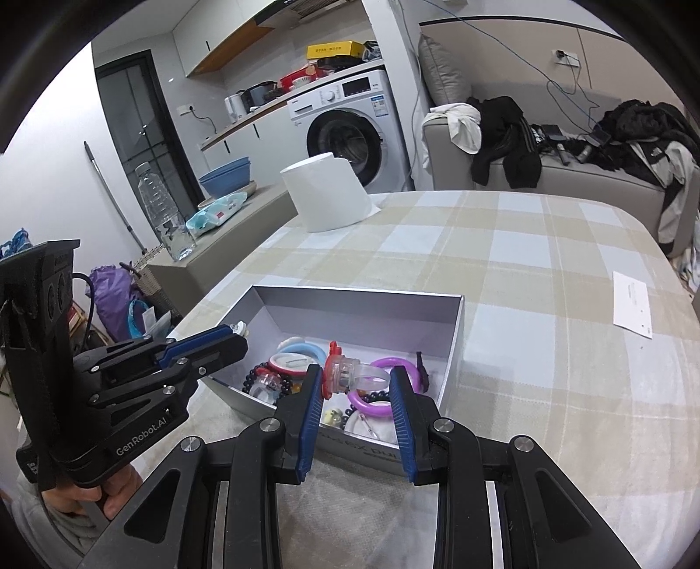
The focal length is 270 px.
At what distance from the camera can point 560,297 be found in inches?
7.98

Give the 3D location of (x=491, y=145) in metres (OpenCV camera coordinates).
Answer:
(0.541, -0.641, 0.858)

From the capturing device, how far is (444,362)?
0.630ft

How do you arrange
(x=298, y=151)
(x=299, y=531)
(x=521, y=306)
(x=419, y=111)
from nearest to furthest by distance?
(x=299, y=531), (x=521, y=306), (x=419, y=111), (x=298, y=151)

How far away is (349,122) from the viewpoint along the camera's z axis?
3.636ft

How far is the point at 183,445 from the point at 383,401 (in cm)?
13.1

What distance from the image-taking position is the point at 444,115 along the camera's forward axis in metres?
0.845

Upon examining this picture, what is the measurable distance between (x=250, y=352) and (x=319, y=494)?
0.140 m

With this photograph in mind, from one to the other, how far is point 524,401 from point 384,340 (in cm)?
11.5

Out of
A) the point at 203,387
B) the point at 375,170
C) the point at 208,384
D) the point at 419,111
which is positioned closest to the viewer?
the point at 208,384

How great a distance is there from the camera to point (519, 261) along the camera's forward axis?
0.841ft

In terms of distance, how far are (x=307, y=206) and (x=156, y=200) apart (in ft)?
1.019

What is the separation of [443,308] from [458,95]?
1351 millimetres

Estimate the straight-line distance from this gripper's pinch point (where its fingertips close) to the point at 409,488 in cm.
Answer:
7.9

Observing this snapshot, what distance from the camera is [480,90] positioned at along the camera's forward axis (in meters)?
1.017

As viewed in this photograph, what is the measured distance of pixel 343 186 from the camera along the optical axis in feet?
1.366

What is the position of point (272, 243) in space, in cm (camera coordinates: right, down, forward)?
(-15.7, -11.2, 47.1)

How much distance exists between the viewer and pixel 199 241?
49.8cm

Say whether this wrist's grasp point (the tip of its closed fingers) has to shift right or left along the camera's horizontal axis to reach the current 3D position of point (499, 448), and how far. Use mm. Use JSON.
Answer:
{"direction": "right", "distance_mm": 44}

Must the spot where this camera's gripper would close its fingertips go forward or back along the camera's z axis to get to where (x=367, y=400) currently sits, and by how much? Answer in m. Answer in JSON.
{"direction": "forward", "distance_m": 0.042}

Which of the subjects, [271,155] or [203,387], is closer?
[203,387]

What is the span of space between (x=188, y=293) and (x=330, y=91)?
3.997 feet

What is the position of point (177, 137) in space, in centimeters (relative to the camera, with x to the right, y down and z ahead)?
(-148.9, -137.7, 153.7)

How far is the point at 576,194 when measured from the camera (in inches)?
27.67

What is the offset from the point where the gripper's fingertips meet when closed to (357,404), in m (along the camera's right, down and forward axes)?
(-0.001, 0.029, 0.037)

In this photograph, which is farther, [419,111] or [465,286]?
[419,111]

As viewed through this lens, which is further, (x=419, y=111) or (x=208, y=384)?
(x=419, y=111)
